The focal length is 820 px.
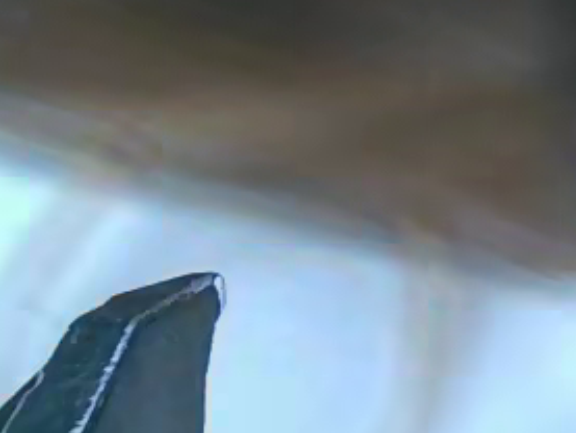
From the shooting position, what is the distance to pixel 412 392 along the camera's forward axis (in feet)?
0.576

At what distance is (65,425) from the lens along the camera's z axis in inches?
2.67

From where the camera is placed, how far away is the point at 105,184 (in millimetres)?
199

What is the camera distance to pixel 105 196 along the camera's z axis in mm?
197

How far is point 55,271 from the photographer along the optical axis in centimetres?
18.6

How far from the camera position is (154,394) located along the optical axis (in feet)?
0.258

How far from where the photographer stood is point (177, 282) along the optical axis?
10.1 cm
